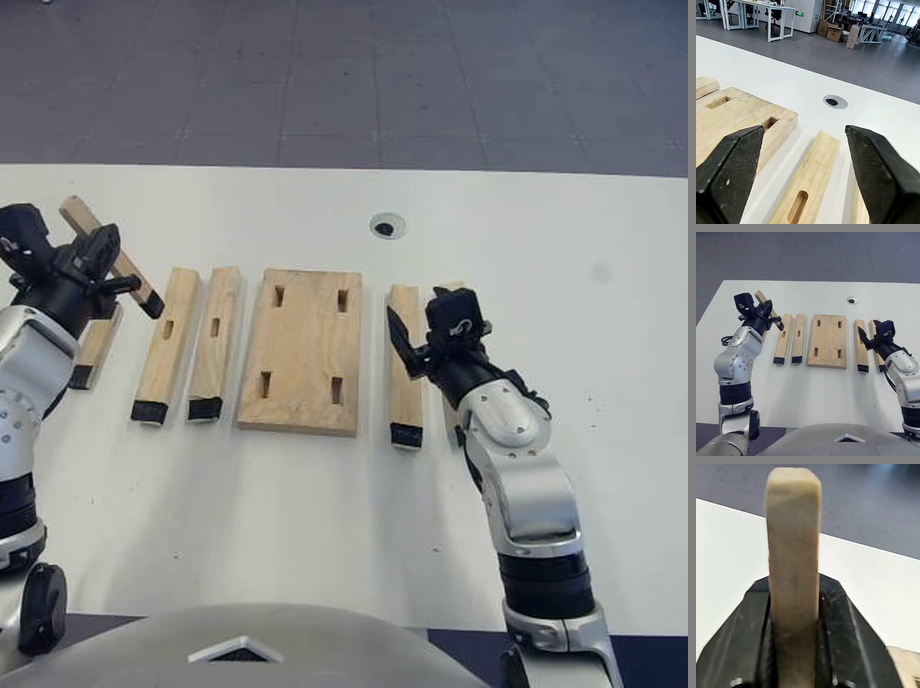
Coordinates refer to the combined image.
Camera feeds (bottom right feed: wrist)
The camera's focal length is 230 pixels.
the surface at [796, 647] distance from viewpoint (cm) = 7
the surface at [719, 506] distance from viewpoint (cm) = 40
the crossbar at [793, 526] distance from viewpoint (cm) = 6
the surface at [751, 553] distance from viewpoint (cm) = 34
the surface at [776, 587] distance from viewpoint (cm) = 6
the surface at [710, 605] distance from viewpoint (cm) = 25
